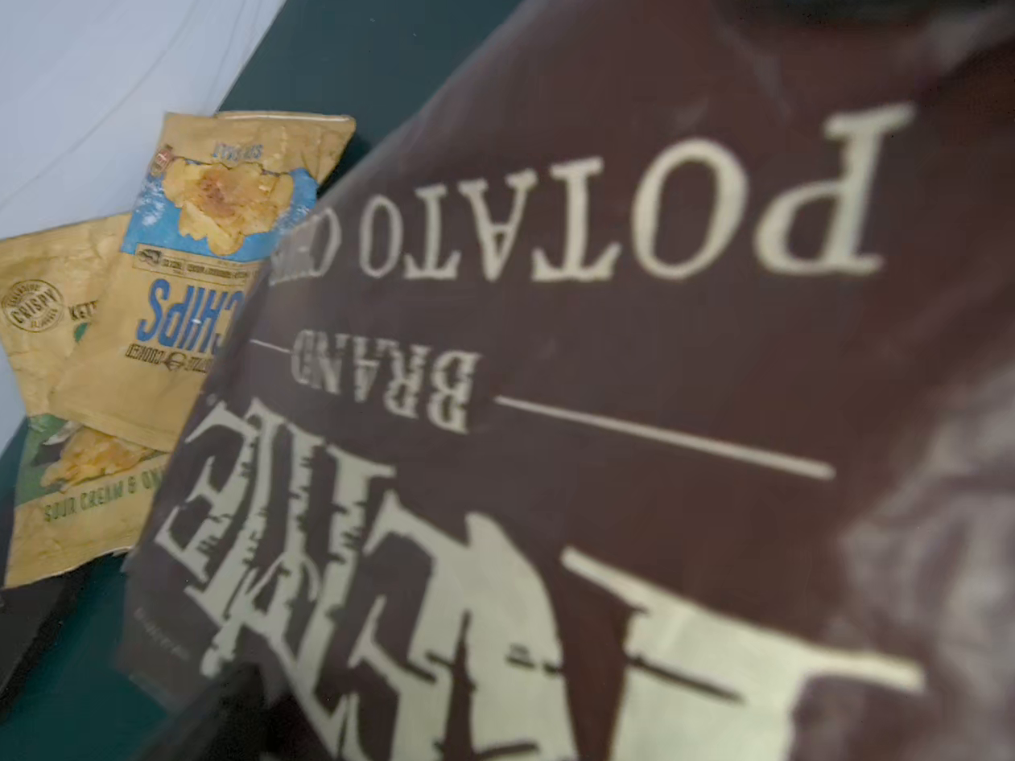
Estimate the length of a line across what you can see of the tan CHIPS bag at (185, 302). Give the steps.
True size ≈ 26.7 cm
Opposite edges: (128, 440), (264, 113)
Size in the image = √((264 − 128)² + (440 − 113)²) = 354 px
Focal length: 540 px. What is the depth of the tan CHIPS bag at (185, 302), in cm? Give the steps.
Depth = focal length × true size / size in the image = 540 × 26.7 / 354 = 40.7 cm
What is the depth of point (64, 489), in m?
0.432
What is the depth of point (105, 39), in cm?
42.8
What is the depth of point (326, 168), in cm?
42.1
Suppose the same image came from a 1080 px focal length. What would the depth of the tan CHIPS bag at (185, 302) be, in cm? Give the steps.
Depth = focal length × true size / size in the image = 1080 × 26.7 / 354 = 81.5 cm
